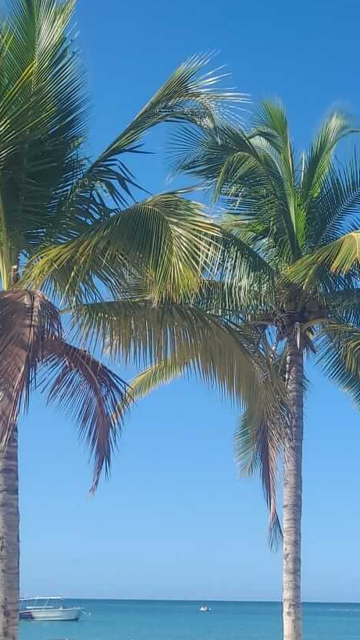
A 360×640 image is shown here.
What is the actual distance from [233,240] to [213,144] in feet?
8.74

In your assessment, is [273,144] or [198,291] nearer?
[198,291]

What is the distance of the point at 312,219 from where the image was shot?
13.7 m

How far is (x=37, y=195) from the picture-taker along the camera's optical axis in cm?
1040

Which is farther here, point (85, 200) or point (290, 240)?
point (290, 240)

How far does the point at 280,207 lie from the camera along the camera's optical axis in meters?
13.4

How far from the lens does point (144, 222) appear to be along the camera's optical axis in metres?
9.24

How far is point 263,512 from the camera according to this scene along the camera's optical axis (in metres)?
14.8

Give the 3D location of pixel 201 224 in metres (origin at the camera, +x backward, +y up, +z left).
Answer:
(-9.39, 0.92, -0.22)

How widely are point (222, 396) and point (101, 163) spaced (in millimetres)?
3002

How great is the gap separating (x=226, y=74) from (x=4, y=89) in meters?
2.38

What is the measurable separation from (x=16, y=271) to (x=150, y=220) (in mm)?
2158

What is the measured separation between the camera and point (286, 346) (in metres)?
13.4

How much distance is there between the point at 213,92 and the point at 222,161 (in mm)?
2881

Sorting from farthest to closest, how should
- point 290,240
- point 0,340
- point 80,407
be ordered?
point 290,240, point 80,407, point 0,340

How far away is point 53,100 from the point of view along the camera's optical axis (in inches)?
408

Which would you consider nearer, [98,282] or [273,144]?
[98,282]

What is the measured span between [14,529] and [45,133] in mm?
4288

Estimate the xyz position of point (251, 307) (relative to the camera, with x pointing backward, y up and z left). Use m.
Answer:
(-13.08, 0.17, -1.01)

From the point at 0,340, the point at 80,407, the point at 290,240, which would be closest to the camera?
the point at 0,340

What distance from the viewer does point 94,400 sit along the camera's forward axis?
10373mm

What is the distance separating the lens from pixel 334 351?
13.8m

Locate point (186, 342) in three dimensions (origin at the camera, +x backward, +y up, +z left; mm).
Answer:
(-10035, -251, -71)
